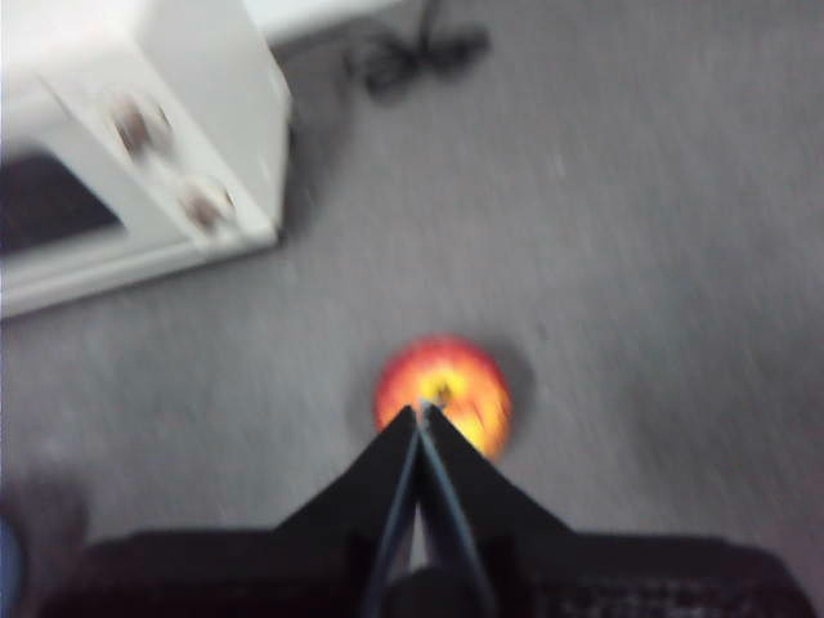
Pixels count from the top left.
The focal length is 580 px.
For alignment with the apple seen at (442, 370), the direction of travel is right.
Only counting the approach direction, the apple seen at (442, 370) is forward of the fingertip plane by 5.8 inches.
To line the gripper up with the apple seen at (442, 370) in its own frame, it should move 0.4 inches to the right and 2.5 inches down.
